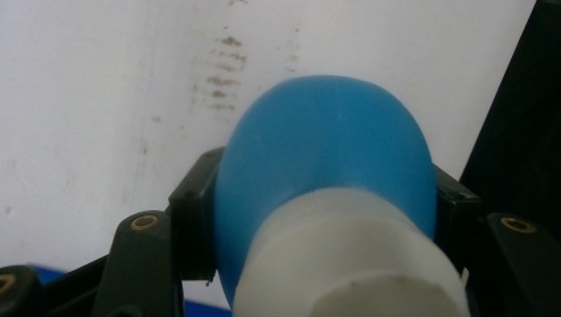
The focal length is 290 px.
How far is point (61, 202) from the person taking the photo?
0.273 m

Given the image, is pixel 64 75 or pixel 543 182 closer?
pixel 64 75

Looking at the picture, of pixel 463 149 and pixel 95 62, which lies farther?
pixel 463 149

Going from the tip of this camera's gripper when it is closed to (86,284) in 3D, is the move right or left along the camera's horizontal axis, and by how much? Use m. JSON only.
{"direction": "left", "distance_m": 0.056}

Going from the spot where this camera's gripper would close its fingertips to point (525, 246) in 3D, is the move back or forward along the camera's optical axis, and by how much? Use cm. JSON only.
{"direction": "back", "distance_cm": 4.9}

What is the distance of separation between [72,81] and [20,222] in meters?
0.150

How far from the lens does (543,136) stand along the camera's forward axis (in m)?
0.341

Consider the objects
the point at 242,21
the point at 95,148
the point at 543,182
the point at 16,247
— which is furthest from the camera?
the point at 543,182

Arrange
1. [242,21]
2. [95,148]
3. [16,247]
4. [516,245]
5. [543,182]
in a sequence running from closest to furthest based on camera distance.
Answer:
1. [516,245]
2. [242,21]
3. [95,148]
4. [16,247]
5. [543,182]

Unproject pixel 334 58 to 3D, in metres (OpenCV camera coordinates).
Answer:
(0.046, -0.087, 0.248)

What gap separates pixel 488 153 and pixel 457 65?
183mm

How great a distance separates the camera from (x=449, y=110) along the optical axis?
0.854 ft

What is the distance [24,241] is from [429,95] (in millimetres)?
411

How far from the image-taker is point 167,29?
240mm

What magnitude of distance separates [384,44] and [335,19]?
47 mm

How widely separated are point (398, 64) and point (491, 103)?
0.096 meters

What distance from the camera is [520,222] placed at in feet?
0.237

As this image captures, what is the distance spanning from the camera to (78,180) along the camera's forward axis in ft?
0.879

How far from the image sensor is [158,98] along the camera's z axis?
0.252 m

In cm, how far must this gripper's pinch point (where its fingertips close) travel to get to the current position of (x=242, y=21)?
18.0

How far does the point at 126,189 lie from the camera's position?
0.271m

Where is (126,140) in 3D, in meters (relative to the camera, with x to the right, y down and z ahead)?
(-0.141, -0.017, 0.260)

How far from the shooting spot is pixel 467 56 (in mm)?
250

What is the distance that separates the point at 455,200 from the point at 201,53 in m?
0.227

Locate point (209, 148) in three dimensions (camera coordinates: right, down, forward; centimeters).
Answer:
(-6.5, -0.9, 26.3)

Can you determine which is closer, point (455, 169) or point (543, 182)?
point (455, 169)

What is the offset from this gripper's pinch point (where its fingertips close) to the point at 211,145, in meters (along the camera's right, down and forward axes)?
(-0.073, -0.019, 0.149)
